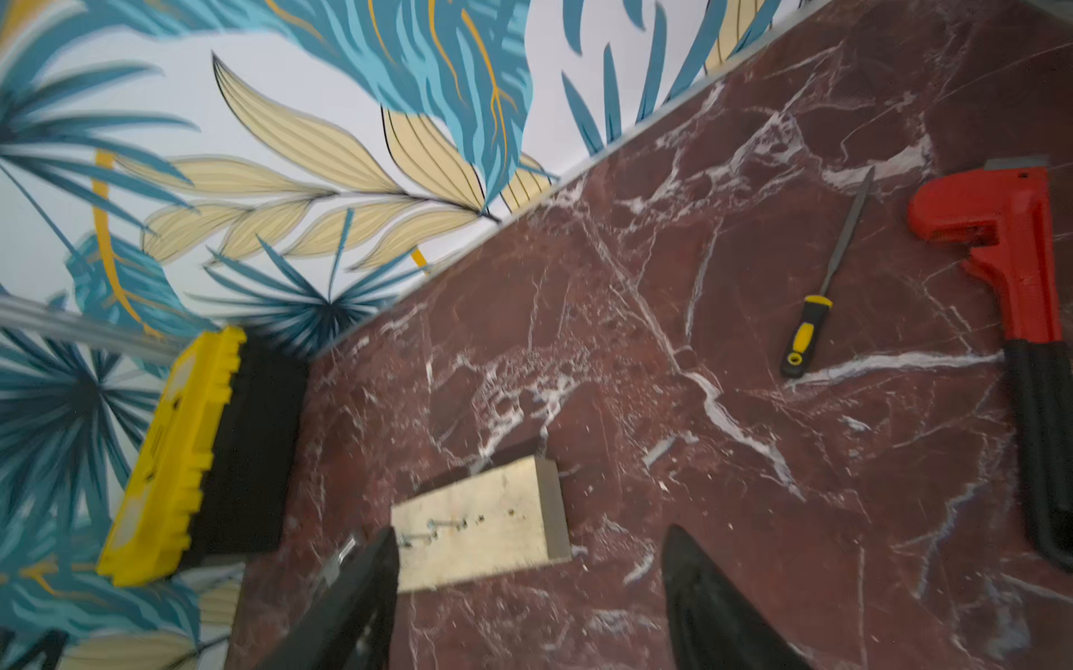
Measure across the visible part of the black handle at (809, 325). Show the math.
Physical size ≈ 6.3 cm
Opposite edges: (789, 378), (821, 295)
Size in pixels = √((821 - 789)² + (378 - 295)²) = 89 px
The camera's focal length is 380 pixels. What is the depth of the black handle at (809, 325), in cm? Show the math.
Depth = focal length × physical size / size in pixels = 380 × 6.3 / 89 = 26.9 cm
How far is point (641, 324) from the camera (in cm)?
37.4
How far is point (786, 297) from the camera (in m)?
0.31
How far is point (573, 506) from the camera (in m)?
0.35
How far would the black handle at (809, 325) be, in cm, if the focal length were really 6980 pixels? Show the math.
Depth = focal length × physical size / size in pixels = 6980 × 6.3 / 89 = 494.1 cm
